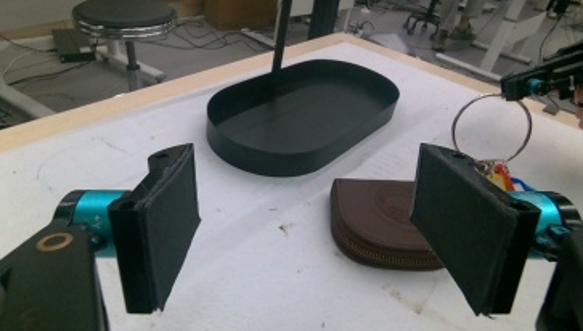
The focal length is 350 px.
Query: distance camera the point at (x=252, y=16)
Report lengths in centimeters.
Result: around 262.2 cm
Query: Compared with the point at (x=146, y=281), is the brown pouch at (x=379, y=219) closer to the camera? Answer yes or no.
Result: no
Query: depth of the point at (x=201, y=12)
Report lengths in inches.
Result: around 105.3 in
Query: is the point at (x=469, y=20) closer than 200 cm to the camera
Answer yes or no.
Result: no
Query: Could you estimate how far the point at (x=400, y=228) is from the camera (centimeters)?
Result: around 27.7 cm
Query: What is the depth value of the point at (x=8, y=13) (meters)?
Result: around 1.371 m
